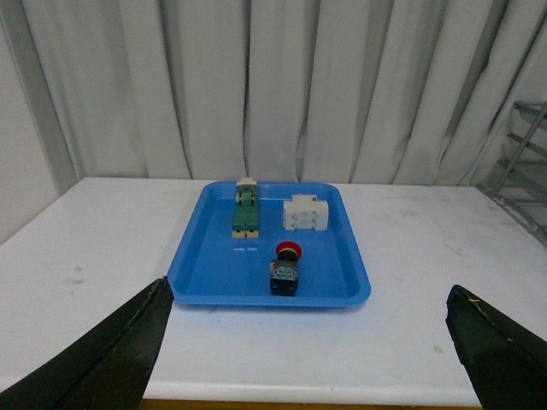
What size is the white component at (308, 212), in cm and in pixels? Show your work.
Physical size: about 7.5 cm
Edge pixels: (284, 211), (328, 213)
Size in the image = sqrt((328 - 284)^2 + (213 - 211)^2) = 44 px
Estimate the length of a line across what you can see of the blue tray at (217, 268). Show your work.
Physical size: about 25.9 cm
Edge pixels: (180, 243), (357, 245)
Size in the image = sqrt((357 - 180)^2 + (245 - 243)^2) = 177 px
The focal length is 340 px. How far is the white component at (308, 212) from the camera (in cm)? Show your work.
Depth = focal length * physical size / size in the image = 340 * 7.5 / 44 = 58.0 cm
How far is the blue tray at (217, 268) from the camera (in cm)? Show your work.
Depth = focal length * physical size / size in the image = 340 * 25.9 / 177 = 49.8 cm
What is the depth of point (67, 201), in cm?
66.9
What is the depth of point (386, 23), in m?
0.561
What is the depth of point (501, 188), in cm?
70.7
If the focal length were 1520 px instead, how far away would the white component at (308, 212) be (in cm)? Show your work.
Depth = focal length * physical size / size in the image = 1520 * 7.5 / 44 = 259.1 cm
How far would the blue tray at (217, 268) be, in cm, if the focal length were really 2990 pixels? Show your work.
Depth = focal length * physical size / size in the image = 2990 * 25.9 / 177 = 437.5 cm
